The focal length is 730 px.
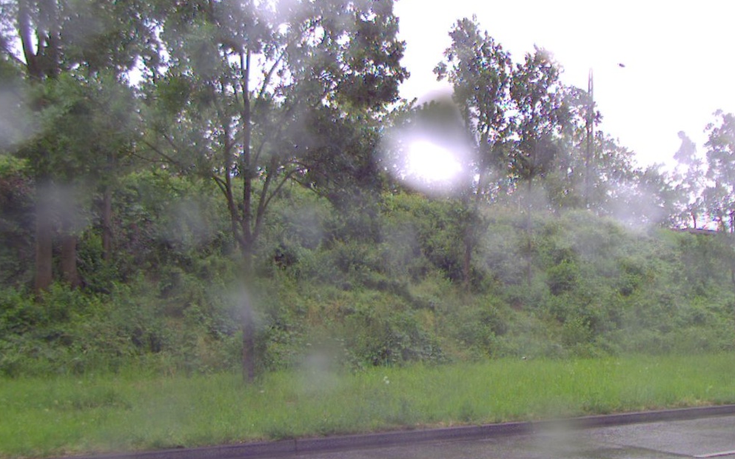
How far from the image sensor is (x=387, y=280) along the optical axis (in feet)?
72.0

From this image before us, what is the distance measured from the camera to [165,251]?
19993 millimetres

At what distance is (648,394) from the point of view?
13248 mm

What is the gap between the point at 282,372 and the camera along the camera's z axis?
1398cm

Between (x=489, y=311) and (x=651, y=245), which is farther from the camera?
(x=651, y=245)

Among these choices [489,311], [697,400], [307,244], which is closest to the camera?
[697,400]

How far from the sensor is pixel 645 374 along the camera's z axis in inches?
613

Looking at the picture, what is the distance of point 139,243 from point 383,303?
23.5ft

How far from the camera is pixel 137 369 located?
14.4 m

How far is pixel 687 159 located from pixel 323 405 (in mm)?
14541

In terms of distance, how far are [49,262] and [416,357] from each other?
9.20 metres

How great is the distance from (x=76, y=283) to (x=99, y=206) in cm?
222

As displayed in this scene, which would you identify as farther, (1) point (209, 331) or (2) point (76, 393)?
(1) point (209, 331)

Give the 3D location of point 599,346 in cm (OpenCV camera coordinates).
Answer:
(685, 331, 2095)

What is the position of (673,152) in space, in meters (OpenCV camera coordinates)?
(8.80, -2.11, 20.80)

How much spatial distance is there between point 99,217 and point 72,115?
954cm

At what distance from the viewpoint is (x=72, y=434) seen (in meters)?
8.83

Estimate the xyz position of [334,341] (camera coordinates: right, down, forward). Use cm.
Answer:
(-79, 261, 1753)

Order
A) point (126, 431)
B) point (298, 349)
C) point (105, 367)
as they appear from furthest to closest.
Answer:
point (298, 349) > point (105, 367) > point (126, 431)

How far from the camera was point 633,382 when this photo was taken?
44.7ft

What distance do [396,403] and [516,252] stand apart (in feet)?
60.4

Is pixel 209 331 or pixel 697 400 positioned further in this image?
pixel 209 331

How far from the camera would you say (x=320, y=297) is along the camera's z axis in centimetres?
2021
